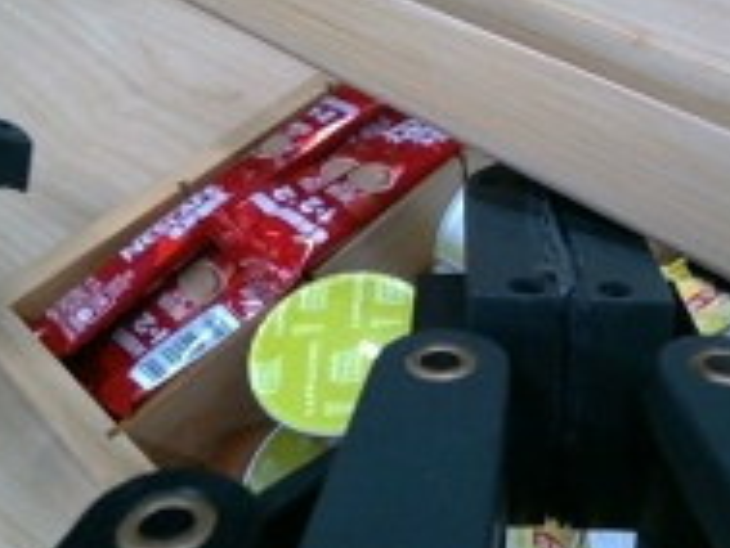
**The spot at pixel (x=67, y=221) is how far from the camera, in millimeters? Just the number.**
417

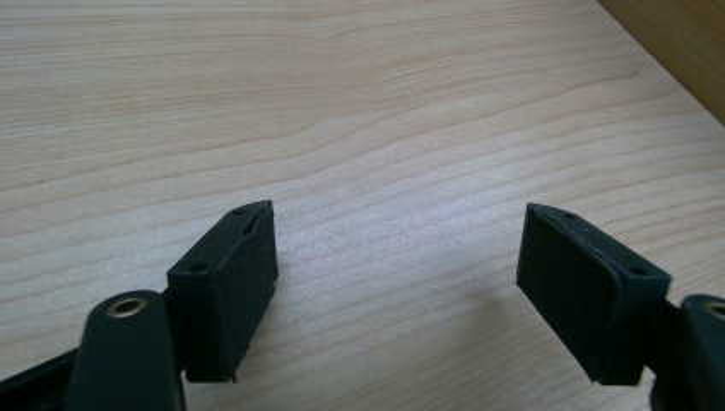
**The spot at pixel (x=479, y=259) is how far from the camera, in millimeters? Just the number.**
117

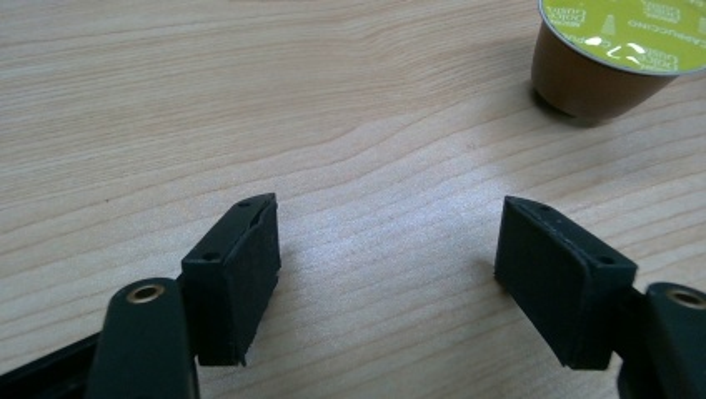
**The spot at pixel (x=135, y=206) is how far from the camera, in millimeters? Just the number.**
118

